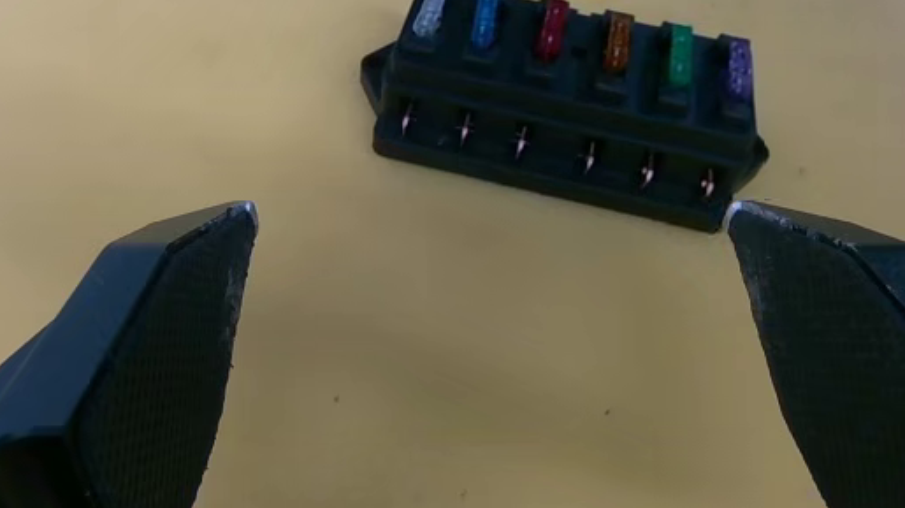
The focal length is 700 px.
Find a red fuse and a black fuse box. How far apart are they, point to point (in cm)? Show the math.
Red fuse: at (550, 39), depth ≈ 16.5 cm
Black fuse box: at (644, 137), depth ≈ 16.3 cm
Difference in the image plane ≈ 3.2 cm
Depth difference = 16.5 − 16.3 = 0.2 cm
Distance = √(difference in the image plane² + depth difference²) = √(3.2² + 0.2²) = 3.2 cm
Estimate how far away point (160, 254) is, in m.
0.073
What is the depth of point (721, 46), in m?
0.173
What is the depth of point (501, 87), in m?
0.162
